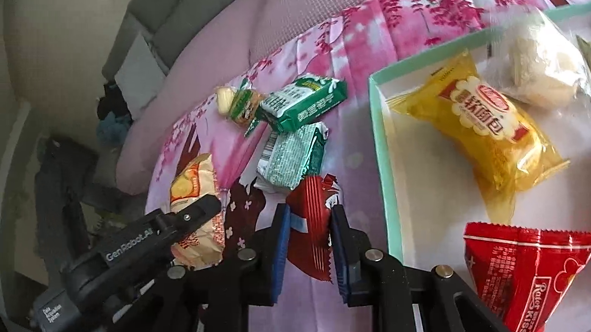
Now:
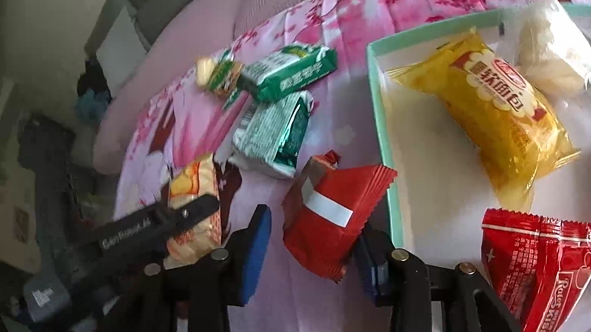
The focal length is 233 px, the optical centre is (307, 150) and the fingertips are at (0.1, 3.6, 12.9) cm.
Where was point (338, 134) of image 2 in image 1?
[349, 159]
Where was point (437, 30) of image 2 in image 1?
[432, 56]
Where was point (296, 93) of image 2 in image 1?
[312, 124]
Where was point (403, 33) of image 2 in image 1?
[402, 62]
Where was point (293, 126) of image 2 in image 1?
[312, 156]
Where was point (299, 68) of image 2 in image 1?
[314, 100]
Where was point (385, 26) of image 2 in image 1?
[388, 52]
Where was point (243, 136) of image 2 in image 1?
[267, 166]
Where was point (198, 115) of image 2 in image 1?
[222, 141]
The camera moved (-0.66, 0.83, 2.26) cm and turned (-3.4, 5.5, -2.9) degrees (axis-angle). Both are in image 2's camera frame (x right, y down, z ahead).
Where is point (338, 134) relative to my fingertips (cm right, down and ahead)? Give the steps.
In image 1: (349, 159)
Lens distortion: too large to triangulate
Estimated depth ≈ 16.8 cm
Right of the camera = (x - centre x) * depth / focal length = (338 - 307) * 16.8 / 233 = 2.2 cm
Down from the camera = (y - centre y) * depth / focal length = (134 - 150) * 16.8 / 233 = -1.2 cm
From the fingertips = (right, down, depth) - fingertips = (2.2, -1.2, 16.8) - (0.1, 3.6, 12.9) = (2.1, -4.8, 3.9) cm
Would closing now pinch that exact spot? no
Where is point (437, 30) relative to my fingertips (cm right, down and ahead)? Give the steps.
In image 1: (432, 56)
Lens distortion: too large to triangulate
Estimated depth ≈ 12.5 cm
Right of the camera ≈ 8.9 cm
Down from the camera ≈ -8.1 cm
From the fingertips = (right, down, depth) - fingertips = (8.9, -8.1, 12.5) - (0.1, 3.6, 12.9) = (8.8, -11.7, -0.4) cm
Would closing now pinch that exact spot? no
